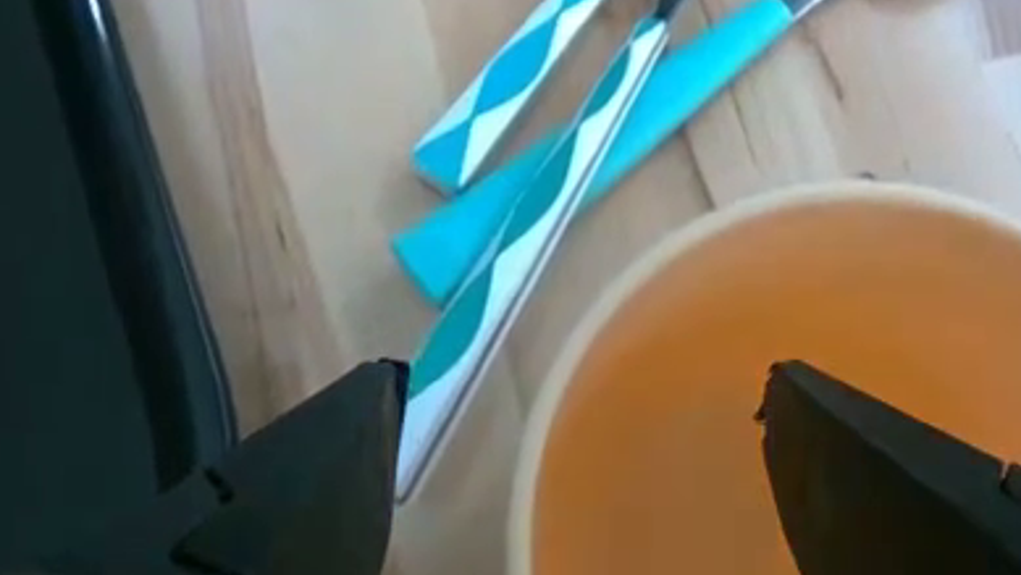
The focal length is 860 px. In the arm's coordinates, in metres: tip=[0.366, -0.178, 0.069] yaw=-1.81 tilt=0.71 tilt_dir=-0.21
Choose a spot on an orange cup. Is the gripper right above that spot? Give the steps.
Orange cup: at (959, 332)
Where the gripper would land: (602, 409)
Offset right in the image ≈ 0.050 m
Offset up in the image ≈ 0.011 m
Image right, in the arm's axes = (cos(yaw), sin(yaw)) = (cos(-1.81), sin(-1.81)) = (-0.237, -0.972)
Image up, in the arm's axes = (-sin(yaw), cos(yaw)) = (0.972, -0.237)
Move = offset right × image right + offset up × image up = 0.050 × (-0.237, -0.972) + 0.011 × (0.972, -0.237) = (-0.001, -0.051) m
New position = tip + move = (0.366, -0.178) + (-0.001, -0.051) = (0.365, -0.229) m
Distance to move = √((-0.001)² + (-0.051)²) = 0.051 m
Lined up (within 0.02 m)? 0.051 ≥ 0.02, so no
